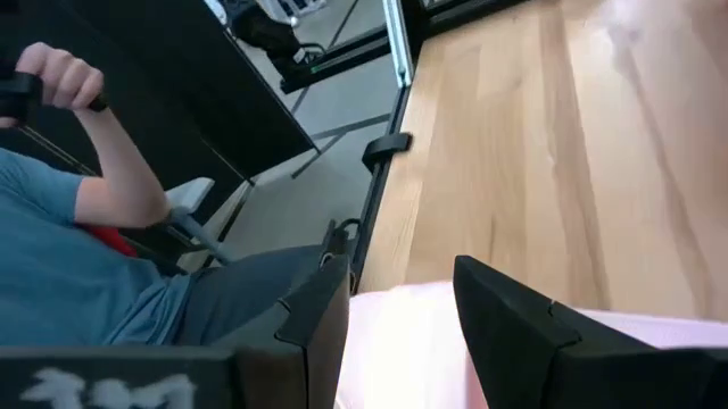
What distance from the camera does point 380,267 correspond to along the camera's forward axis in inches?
12.80

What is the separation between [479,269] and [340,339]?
3.8 centimetres

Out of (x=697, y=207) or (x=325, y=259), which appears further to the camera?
(x=325, y=259)

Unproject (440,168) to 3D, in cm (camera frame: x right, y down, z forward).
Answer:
(7.5, -3.7, 36.6)

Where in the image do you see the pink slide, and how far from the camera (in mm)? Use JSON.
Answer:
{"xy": [398, 347], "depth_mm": 211}

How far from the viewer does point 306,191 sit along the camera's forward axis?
192.6 centimetres

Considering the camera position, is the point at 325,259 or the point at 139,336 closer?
the point at 325,259

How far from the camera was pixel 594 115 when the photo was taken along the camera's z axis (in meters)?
0.310

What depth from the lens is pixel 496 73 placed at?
412 mm

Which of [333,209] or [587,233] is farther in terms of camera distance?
[333,209]

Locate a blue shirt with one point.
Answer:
(68, 273)

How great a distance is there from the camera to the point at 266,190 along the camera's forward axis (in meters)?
2.143

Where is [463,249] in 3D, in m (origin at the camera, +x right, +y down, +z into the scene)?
(0.078, 0.035, 0.295)

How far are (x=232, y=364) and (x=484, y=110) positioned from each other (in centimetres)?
39.4

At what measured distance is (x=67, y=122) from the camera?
5.318 ft

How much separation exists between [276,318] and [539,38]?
45.6 centimetres

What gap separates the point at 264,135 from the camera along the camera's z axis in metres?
2.128

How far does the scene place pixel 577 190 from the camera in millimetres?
277

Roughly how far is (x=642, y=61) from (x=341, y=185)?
153.4 cm
